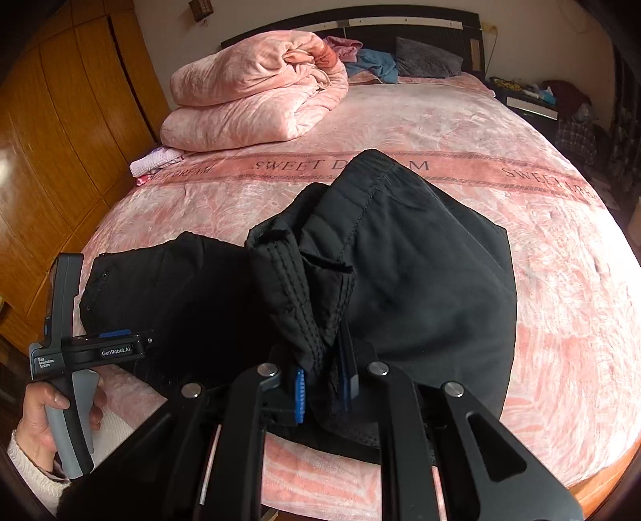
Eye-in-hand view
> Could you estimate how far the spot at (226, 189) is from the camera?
0.530 m.
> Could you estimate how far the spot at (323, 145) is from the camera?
0.594 m.
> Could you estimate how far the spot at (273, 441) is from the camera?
0.187 m.
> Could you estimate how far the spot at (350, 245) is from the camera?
0.162 m.
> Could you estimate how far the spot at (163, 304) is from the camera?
0.298 m.
